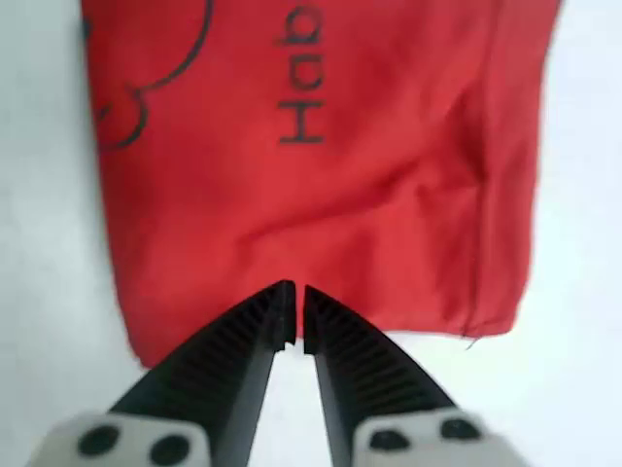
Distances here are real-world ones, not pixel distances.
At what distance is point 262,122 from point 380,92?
0.043 meters

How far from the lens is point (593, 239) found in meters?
0.216

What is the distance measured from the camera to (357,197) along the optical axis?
6.44 inches

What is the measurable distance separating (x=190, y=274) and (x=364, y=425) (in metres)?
0.101

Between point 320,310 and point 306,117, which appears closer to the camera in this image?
point 320,310

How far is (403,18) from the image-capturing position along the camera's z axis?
0.152 m

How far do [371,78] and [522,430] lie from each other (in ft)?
0.660

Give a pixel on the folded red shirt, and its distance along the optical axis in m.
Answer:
[311, 175], 0.162 m

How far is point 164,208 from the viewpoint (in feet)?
0.511

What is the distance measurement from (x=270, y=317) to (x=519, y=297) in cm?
10.7

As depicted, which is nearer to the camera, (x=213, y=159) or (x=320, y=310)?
(x=320, y=310)

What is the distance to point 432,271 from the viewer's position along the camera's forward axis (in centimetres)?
16.8

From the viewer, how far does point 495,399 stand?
0.758 ft

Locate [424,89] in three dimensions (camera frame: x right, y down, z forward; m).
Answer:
(0.037, -0.052, 0.157)

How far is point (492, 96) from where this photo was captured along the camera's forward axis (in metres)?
0.158

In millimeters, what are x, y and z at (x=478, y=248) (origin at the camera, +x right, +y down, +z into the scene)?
(60, 6, 167)

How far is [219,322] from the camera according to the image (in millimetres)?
113

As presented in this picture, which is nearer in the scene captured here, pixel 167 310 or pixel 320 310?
pixel 320 310
